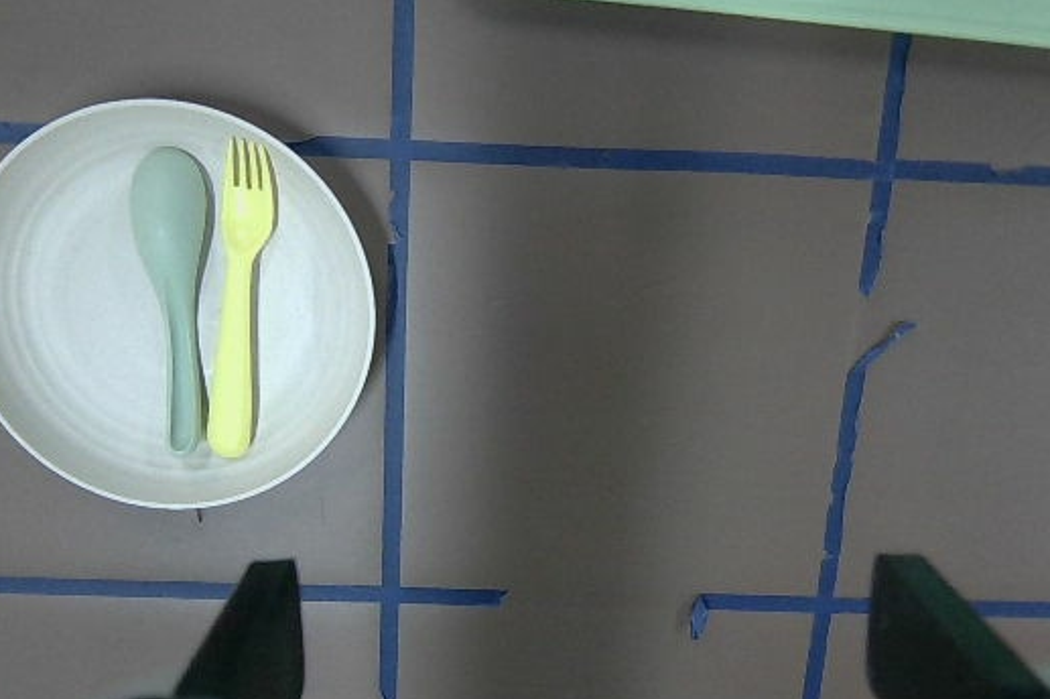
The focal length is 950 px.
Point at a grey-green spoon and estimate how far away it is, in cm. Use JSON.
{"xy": [169, 189], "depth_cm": 44.4}
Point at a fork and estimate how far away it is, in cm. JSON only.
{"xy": [246, 181], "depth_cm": 44.5}
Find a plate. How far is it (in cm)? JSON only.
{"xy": [57, 311], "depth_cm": 46.8}
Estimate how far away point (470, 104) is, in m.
0.454
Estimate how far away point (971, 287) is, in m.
0.482
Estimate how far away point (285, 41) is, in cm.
44.6
